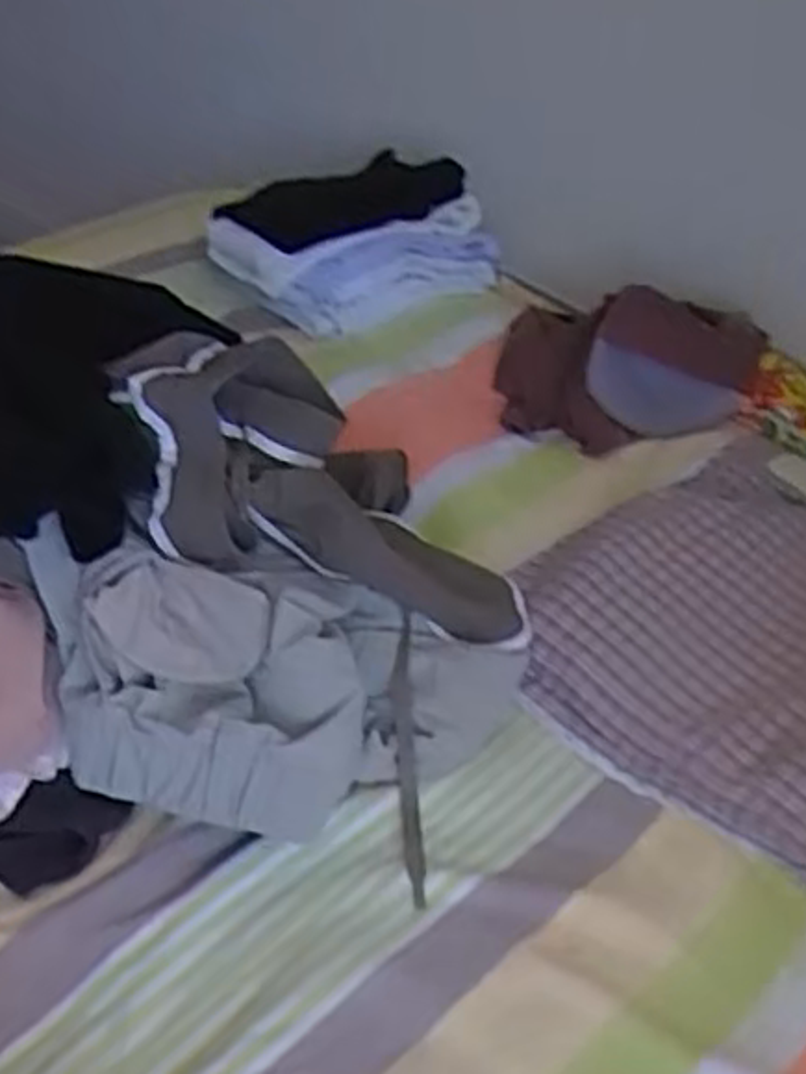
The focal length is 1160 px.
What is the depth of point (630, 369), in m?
0.963
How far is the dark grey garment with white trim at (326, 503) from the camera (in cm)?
76.9
